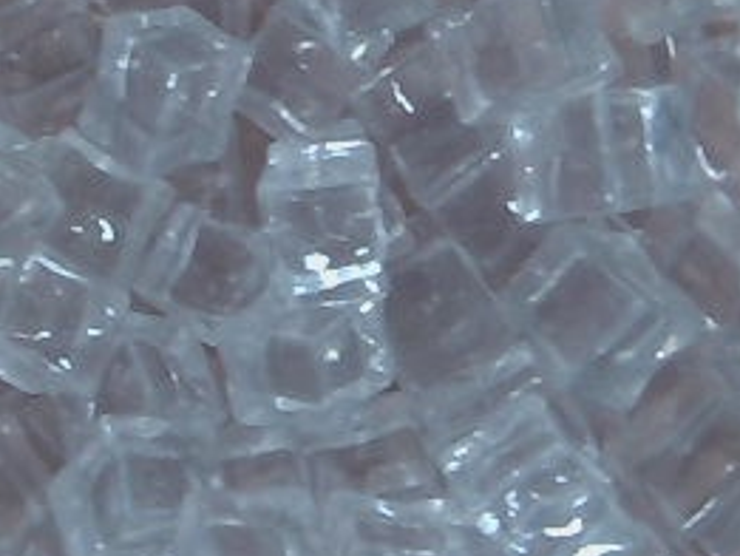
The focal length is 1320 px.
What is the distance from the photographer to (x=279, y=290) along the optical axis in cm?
23.6

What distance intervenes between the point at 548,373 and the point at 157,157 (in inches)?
3.04

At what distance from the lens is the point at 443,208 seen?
0.238 m

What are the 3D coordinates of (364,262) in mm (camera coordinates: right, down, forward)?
(-1, -3, 235)

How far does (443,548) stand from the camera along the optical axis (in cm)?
21.8

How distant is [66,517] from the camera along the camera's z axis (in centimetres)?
22.2

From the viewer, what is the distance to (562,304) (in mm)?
230

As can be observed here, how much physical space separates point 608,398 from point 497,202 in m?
0.038

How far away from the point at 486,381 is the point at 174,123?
7.1 cm

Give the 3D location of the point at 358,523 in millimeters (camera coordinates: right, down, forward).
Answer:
(-2, 40, 224)

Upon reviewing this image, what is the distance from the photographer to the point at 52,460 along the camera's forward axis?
224 mm

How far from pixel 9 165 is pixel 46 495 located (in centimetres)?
5.6

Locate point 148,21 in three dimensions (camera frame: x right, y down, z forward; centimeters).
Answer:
(-3.9, -4.6, 22.9)

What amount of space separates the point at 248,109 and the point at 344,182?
2.3cm

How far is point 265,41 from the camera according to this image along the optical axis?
0.778ft

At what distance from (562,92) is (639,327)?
0.041 metres

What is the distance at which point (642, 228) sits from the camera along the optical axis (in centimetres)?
22.8

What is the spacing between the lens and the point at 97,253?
22.8cm
